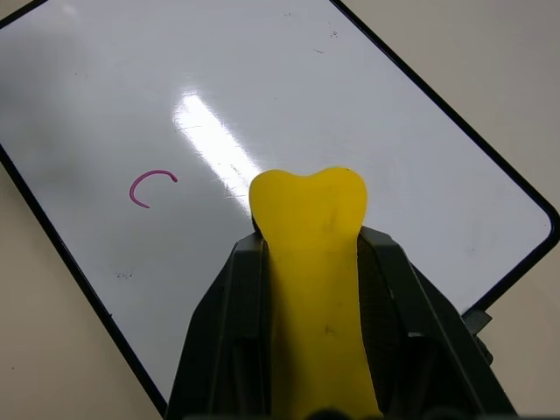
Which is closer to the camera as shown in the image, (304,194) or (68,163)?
(304,194)

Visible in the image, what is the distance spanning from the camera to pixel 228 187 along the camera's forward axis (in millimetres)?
176

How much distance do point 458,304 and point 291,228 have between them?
11.3cm

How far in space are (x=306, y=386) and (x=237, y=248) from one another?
37 mm

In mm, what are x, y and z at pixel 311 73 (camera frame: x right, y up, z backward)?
(20, 77, -192)

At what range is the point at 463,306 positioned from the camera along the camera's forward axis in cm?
16.0

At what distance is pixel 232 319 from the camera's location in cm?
6.4

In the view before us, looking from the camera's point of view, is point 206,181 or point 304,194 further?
point 206,181

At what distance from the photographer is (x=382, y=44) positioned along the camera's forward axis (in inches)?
7.79

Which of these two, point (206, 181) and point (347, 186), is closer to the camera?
point (347, 186)

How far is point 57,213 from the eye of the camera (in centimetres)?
17.1

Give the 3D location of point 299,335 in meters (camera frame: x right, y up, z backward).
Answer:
(0.006, -0.031, -0.085)

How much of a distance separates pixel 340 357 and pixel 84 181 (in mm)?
154

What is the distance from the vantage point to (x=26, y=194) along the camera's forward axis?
172 millimetres

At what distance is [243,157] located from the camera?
7.07 inches

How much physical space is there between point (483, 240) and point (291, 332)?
0.128 m

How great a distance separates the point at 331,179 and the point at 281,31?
140 millimetres

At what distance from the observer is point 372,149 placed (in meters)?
0.183

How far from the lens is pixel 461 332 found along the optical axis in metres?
0.062

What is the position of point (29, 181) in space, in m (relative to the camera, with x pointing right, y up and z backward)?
(-0.126, 0.015, -0.174)

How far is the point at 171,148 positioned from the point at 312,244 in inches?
4.64
